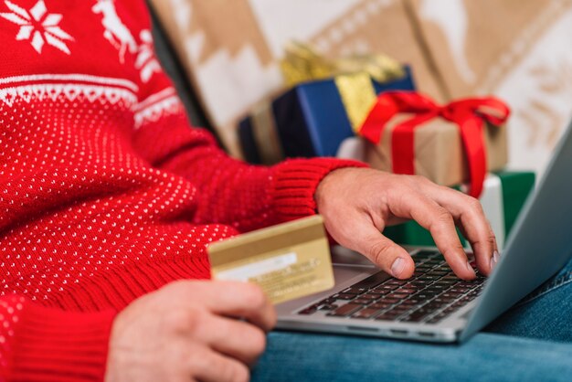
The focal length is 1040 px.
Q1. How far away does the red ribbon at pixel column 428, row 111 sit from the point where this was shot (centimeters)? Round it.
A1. 130 cm or so.

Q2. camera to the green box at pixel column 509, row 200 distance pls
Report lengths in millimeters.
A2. Roughly 1288 mm from the viewpoint.

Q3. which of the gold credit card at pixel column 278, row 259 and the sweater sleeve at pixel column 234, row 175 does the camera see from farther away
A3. That would be the sweater sleeve.

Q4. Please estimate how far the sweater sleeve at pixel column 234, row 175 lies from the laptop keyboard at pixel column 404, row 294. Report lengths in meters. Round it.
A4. Roughly 0.28 m in a straight line.

